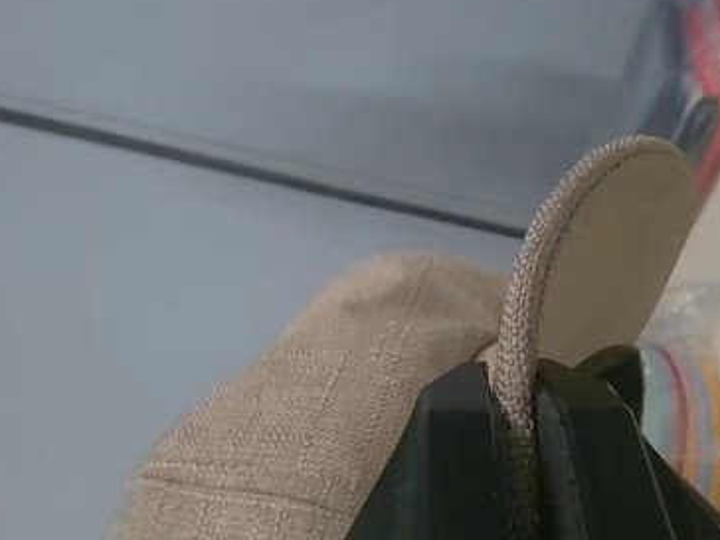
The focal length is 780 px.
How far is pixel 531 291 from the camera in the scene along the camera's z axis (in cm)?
9.2

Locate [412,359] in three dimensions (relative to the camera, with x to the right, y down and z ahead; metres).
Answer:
(0.008, 0.014, 0.125)

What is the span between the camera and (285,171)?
103.6cm

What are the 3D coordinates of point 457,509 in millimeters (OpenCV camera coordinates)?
(8, 20, 64)

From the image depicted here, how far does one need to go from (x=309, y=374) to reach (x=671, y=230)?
6.8cm

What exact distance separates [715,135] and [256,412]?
2.148 ft

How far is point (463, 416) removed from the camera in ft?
0.246

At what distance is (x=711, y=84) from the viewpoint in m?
0.655

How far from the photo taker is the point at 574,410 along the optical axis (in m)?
0.076

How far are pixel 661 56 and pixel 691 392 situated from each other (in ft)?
1.074

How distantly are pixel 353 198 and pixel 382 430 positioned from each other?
3.059 ft

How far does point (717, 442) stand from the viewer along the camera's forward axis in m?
0.522

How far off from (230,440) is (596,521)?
0.212ft

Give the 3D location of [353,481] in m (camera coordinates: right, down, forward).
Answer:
(-0.001, 0.028, 0.104)

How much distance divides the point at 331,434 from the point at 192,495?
0.067ft

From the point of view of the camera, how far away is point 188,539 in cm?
10.4

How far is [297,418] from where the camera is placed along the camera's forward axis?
11.5 cm

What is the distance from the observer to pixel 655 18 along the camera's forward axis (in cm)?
77.0
